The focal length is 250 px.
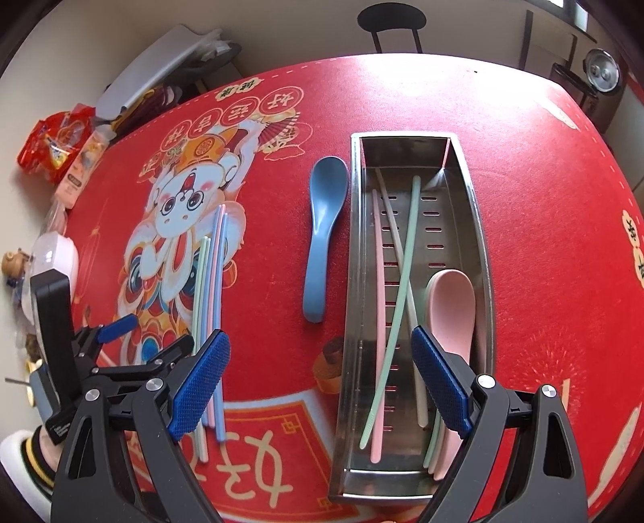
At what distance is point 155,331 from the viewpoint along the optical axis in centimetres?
22.7

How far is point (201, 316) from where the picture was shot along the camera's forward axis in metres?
0.21

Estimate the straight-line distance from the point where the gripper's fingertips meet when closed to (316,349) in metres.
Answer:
0.06

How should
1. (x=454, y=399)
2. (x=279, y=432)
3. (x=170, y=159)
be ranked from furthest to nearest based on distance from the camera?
(x=170, y=159) → (x=279, y=432) → (x=454, y=399)

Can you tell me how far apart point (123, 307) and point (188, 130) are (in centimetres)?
32.1

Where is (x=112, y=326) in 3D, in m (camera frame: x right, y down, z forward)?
(-0.223, 0.064, 0.198)

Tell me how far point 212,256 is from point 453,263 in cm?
22.1

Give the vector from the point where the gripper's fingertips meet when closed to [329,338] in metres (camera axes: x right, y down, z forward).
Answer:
(0.008, 0.018, 0.056)

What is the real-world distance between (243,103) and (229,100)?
0.163 ft

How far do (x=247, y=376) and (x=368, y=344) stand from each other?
0.10 meters

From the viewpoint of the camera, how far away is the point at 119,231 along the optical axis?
312 millimetres

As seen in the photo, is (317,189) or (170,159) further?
(170,159)

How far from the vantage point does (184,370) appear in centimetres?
7.9

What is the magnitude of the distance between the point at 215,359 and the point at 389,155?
8.42 inches

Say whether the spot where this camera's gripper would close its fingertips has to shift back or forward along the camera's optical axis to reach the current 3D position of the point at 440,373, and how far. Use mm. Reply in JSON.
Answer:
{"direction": "back", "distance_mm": 48}

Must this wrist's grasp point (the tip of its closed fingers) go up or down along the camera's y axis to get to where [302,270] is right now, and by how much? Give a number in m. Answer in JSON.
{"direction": "up", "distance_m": 0.034}

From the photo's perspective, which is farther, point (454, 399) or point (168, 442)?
point (454, 399)

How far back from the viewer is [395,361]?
16.6 cm

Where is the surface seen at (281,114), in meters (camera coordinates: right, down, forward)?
(-0.049, -0.213, 0.299)

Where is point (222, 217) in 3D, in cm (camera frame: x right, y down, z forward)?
(-10.1, -5.3, 24.9)

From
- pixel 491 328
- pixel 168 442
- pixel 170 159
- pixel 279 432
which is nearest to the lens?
pixel 168 442

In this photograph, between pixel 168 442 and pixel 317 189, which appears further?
pixel 317 189

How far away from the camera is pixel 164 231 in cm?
27.5

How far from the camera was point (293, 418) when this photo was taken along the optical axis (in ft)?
0.55

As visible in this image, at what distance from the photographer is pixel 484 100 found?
0.766 ft

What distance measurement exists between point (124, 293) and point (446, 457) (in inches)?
15.28

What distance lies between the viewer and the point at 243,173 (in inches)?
10.65
